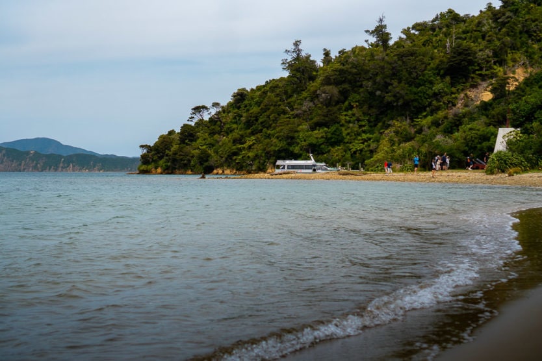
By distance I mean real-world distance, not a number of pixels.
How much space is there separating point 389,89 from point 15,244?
65.7m

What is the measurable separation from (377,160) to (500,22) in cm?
3712

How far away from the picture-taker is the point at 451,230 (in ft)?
32.9

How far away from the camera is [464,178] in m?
32.4

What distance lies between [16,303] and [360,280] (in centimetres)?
423

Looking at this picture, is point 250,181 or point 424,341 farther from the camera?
point 250,181

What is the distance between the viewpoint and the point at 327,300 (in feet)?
15.6

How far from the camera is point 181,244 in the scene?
28.4 feet

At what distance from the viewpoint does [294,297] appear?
4.92 m

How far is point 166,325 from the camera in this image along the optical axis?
4059 mm

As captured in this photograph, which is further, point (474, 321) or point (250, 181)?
point (250, 181)

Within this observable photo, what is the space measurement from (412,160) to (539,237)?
4048 cm

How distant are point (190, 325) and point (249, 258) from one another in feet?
10.3

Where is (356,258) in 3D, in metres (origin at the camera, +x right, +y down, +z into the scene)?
(1.45, 1.31, 7.04)

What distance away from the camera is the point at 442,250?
24.7 feet

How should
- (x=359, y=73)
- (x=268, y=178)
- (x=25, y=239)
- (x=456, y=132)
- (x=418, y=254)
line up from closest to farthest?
(x=418, y=254), (x=25, y=239), (x=456, y=132), (x=268, y=178), (x=359, y=73)

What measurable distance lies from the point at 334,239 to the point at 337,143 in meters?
64.9

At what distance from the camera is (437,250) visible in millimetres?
7539

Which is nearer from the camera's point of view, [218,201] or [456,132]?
[218,201]

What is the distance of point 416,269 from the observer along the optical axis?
617 cm

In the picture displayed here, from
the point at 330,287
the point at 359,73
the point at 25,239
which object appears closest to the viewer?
the point at 330,287

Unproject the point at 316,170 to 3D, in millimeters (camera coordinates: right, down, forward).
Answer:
(6491, -1427, 58969)

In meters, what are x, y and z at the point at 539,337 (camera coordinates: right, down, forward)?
(2.27, 1.33, 3.52)
